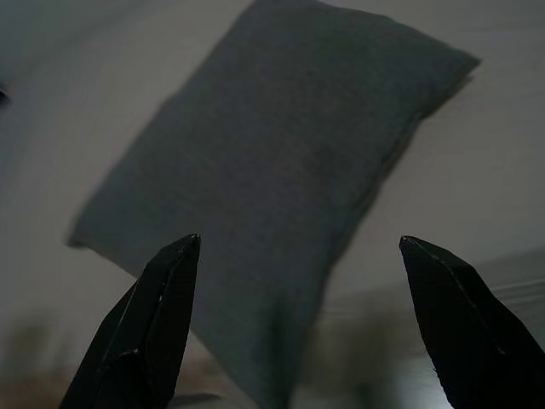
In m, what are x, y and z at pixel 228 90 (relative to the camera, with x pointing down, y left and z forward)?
(-0.103, 0.042, 0.331)

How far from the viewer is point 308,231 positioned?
0.260 metres

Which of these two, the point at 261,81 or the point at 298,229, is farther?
the point at 261,81

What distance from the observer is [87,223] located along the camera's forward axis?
0.335 meters

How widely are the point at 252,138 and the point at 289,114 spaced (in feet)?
0.125

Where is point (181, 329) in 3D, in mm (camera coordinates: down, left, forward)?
(35, 24, 91)

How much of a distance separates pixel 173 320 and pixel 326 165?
0.695 ft

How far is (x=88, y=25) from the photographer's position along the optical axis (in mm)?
853

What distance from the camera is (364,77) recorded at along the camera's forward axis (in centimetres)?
30.9

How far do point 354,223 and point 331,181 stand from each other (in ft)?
0.129

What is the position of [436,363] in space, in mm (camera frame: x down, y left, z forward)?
(44, -43, 91)

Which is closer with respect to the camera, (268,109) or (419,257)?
(419,257)

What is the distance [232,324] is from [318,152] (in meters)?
0.146

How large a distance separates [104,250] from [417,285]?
30.3 cm

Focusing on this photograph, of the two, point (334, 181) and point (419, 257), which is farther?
point (334, 181)

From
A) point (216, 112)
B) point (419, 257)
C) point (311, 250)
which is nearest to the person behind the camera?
point (419, 257)

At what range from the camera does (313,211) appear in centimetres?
26.4

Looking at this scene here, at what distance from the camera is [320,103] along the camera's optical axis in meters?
0.300

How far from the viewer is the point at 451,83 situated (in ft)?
1.130

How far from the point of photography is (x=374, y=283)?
0.299 metres

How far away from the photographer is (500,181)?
12.41 inches

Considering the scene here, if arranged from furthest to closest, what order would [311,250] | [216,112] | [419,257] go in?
[216,112]
[311,250]
[419,257]

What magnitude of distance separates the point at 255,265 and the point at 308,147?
0.104 meters
